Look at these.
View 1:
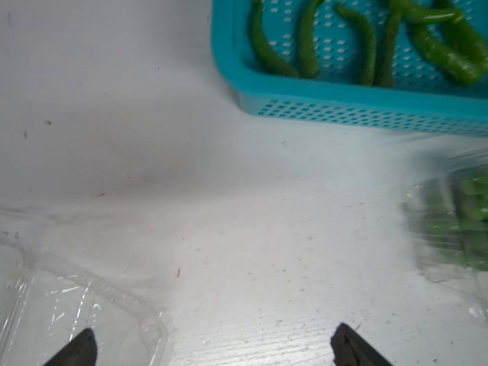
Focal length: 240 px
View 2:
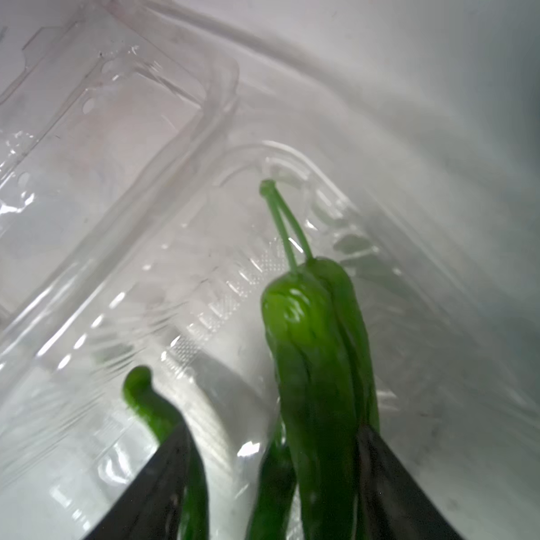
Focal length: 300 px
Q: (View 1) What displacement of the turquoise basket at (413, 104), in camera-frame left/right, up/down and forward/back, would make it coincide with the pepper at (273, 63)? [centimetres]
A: left: 6.5; up: 7.2; forward: 8.5
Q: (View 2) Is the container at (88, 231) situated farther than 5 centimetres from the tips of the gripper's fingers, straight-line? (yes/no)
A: Yes
